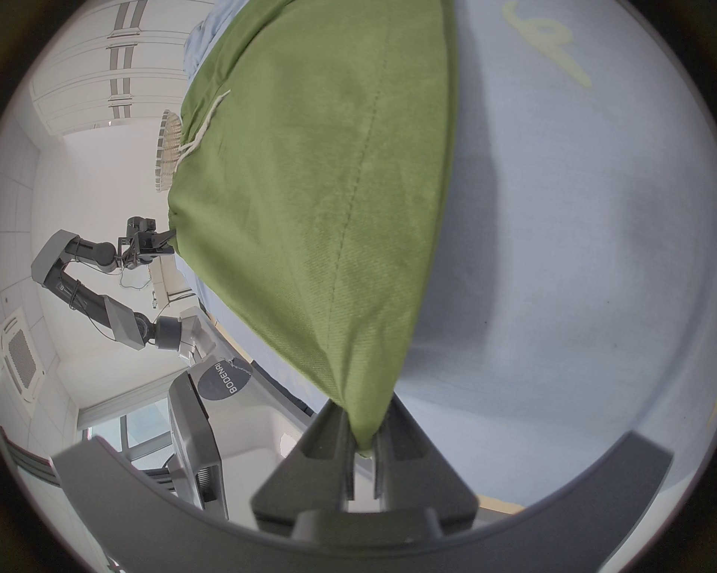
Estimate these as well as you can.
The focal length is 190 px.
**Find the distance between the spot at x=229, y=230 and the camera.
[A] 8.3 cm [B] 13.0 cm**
[B] 13.0 cm

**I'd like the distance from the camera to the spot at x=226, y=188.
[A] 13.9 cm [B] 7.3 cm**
[A] 13.9 cm

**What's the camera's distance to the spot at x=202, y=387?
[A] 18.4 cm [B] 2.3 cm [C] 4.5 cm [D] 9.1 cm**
[A] 18.4 cm

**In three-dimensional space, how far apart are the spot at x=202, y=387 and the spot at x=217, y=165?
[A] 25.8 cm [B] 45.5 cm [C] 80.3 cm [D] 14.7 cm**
[A] 25.8 cm

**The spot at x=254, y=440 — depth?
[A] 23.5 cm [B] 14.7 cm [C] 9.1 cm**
[B] 14.7 cm

